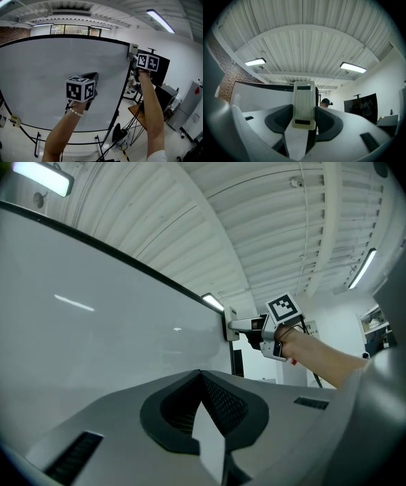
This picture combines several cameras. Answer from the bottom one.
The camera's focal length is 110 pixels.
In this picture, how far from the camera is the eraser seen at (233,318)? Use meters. Somewhere near 0.330 meters.
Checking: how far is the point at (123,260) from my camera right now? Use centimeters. 14.1 centimeters or so.
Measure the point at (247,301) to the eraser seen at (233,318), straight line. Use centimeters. My estimate is 258.9 centimeters.
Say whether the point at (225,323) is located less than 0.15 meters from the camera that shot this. No
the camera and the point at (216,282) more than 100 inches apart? No
